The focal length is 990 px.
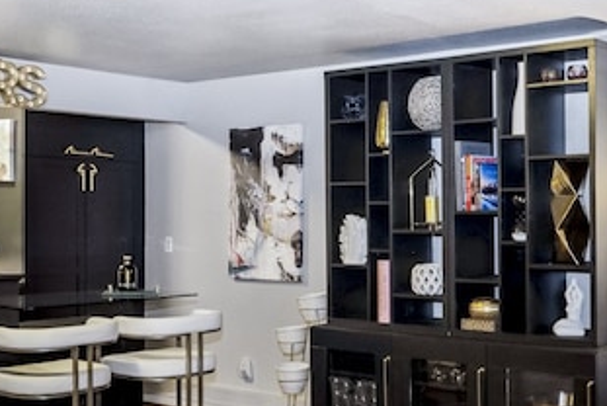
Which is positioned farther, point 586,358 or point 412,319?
point 412,319

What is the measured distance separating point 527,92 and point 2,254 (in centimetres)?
375

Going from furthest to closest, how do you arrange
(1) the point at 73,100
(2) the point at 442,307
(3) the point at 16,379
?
1. (1) the point at 73,100
2. (2) the point at 442,307
3. (3) the point at 16,379

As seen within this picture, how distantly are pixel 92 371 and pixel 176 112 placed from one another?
280 centimetres

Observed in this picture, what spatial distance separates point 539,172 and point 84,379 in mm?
2379

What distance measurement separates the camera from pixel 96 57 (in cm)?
593

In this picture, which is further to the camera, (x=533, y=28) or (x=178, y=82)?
(x=178, y=82)

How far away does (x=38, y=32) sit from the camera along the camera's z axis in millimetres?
5098

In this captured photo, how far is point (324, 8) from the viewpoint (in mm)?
4364

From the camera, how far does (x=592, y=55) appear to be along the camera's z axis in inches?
180

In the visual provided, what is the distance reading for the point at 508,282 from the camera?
4959 millimetres

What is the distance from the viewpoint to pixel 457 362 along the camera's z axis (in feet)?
16.4

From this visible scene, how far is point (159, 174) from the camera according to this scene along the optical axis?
7.24m

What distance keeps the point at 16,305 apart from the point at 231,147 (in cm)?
244

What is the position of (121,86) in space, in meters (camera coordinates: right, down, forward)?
(-1.16, -0.74, 6.61)

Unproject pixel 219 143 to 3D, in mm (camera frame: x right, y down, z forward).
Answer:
(-559, -397, 6812)

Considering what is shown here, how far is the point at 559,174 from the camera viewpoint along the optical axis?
4.78 metres

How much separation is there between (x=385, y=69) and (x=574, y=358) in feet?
6.20

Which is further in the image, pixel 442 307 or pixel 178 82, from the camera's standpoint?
pixel 178 82

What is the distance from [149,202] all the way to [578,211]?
3.54 m

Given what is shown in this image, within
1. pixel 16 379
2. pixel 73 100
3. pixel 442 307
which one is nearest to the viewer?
pixel 16 379

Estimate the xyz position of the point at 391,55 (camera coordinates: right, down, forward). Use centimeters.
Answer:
(50, -83, 564)

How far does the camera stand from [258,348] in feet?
21.5
